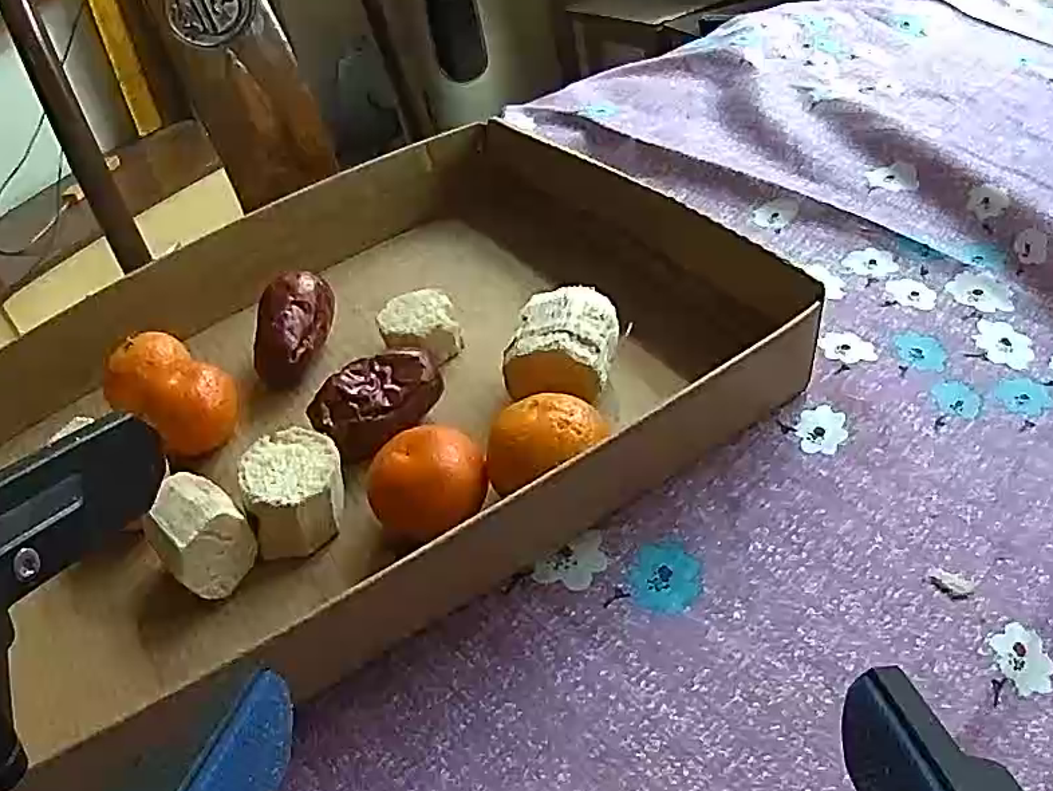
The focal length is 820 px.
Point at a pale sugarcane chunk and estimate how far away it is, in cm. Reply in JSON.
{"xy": [290, 471], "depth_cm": 23.0}
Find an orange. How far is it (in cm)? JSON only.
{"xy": [430, 471], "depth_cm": 22.1}
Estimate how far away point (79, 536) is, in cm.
11.4
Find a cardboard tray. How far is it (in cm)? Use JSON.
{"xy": [490, 216], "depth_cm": 36.4}
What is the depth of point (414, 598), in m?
0.20
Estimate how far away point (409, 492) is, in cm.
22.1
